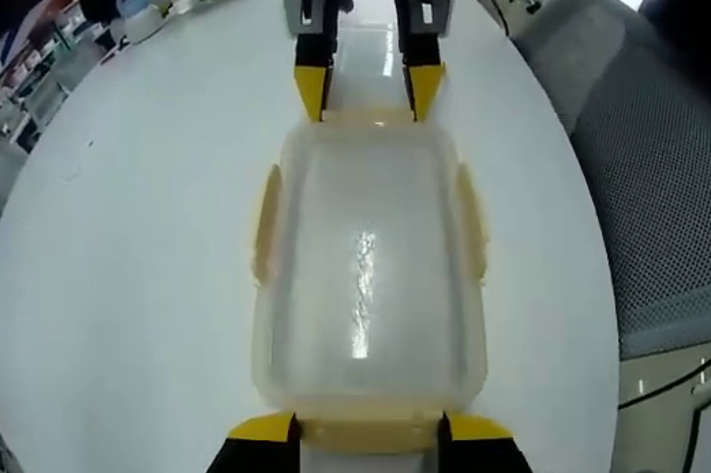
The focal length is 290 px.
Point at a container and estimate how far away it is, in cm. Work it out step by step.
Pixel: (369, 266)
Endpoints: (259, 284), (479, 284)
Apparent size = 479 - 259 = 220 px
Physical size ~ 11.3 cm
Depth = focal length * physical size / apparent size = 290 * 11.3 / 220 = 14.9 cm
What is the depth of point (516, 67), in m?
0.246
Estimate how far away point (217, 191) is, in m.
0.182
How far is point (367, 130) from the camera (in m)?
0.168
